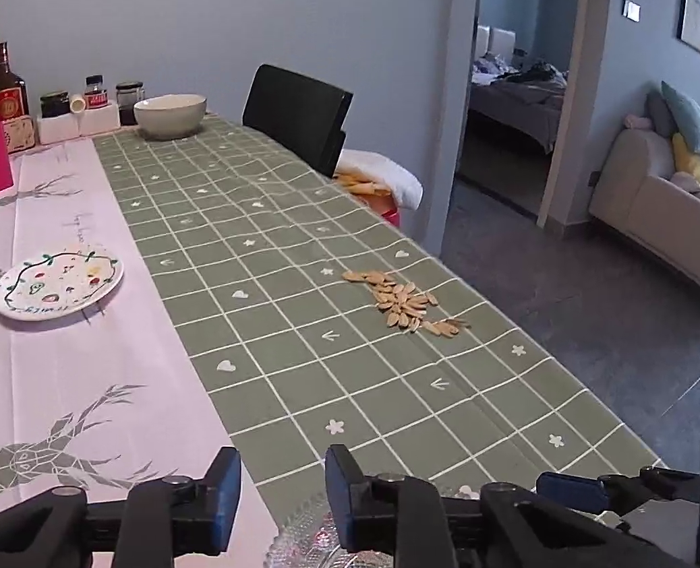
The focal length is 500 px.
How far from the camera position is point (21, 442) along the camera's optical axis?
11.87 inches

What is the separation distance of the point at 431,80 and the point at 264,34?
612 mm

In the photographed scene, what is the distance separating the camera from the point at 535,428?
37.7 cm

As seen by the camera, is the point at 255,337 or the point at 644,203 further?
the point at 644,203

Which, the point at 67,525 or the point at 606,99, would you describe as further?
the point at 606,99

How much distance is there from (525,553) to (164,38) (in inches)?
50.00

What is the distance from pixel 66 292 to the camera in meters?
0.46

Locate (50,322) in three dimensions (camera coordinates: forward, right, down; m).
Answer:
(0.426, -0.288, 0.032)

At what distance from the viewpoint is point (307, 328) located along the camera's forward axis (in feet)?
1.51

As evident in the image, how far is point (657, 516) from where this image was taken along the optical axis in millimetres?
173

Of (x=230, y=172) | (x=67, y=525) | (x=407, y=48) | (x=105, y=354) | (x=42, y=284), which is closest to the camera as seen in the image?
(x=67, y=525)

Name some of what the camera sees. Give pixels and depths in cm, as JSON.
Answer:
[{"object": "white bowl", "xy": [169, 115], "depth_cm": 90.1}, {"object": "white painted plate", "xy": [58, 285], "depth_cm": 47.2}]

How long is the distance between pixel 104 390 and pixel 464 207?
2608 millimetres

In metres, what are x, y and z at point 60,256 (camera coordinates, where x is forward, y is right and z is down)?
(0.518, -0.334, -0.040)

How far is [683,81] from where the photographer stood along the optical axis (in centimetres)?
255.3

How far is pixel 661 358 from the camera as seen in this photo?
5.792 ft

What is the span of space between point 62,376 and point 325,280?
0.28m

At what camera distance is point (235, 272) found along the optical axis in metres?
0.53
